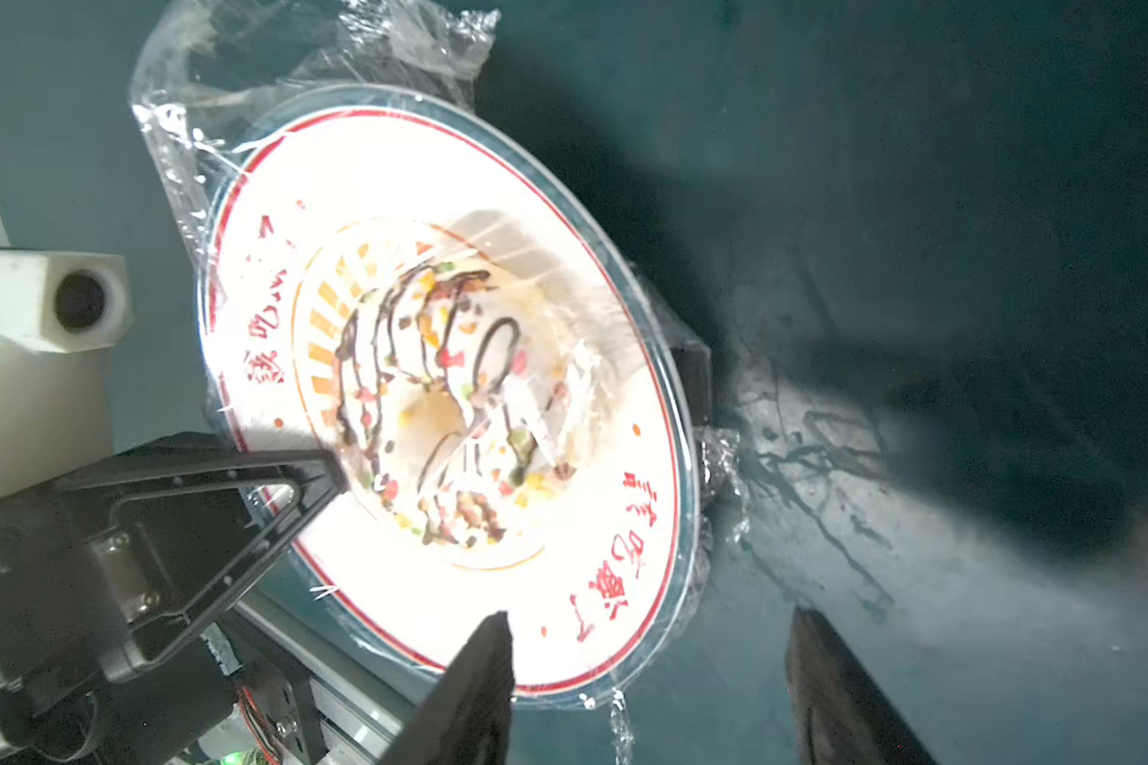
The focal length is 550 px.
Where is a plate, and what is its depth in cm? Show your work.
Position in the image: (381, 203)
Endpoints: (288, 104), (618, 684)
Size in the image = √((618 − 288)² + (684 − 104)²) = 667 px
Physical size ≈ 16.7 cm
Depth = focal length × physical size / size in the image = 550 × 16.7 / 667 = 13.8 cm
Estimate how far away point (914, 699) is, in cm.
12.7
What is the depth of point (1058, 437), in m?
0.10
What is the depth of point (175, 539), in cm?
18.3
